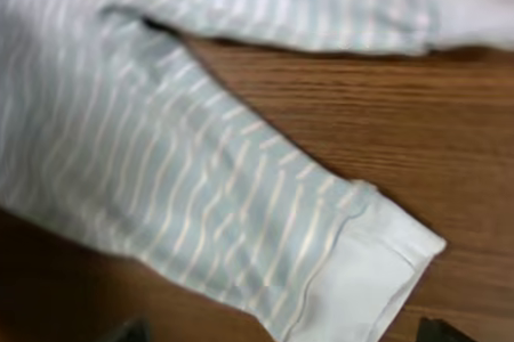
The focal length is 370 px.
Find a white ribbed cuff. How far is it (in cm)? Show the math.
Position in the image: (385, 250)
Opposite edges: (324, 265), (398, 311)
Span in pixels = sqrt((398 - 324)^2 + (311 - 265)^2) = 87 px
Physical span: about 3.6 cm
Distance from the camera = focal length * physical span / span in pixels = 370 * 3.6 / 87 = 15.3 cm
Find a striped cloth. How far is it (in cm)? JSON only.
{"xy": [91, 132], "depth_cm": 18.3}
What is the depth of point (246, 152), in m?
0.164
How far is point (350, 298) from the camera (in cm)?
15.7
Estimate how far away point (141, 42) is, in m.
0.175
